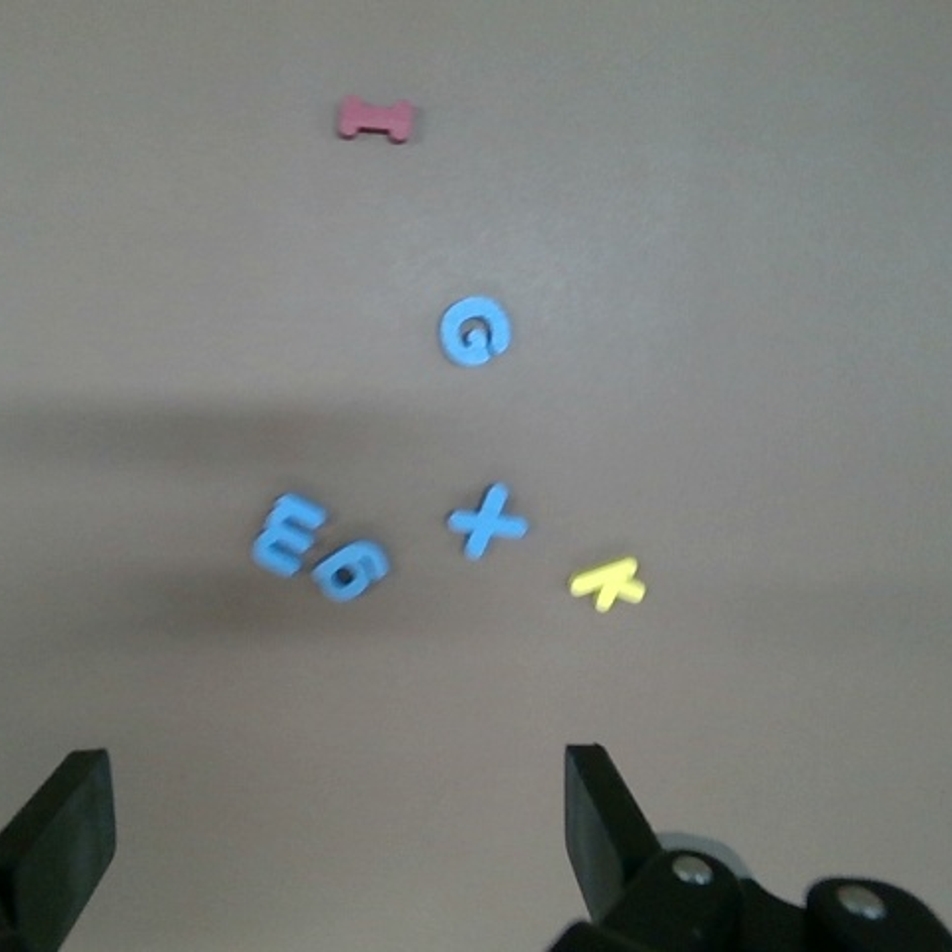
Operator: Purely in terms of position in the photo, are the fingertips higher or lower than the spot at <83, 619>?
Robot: lower
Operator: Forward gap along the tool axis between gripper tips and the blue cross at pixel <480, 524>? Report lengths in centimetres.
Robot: 21.6cm
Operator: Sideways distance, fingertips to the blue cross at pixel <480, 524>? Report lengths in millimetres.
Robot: right 57mm
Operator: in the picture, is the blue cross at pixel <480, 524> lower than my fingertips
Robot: no
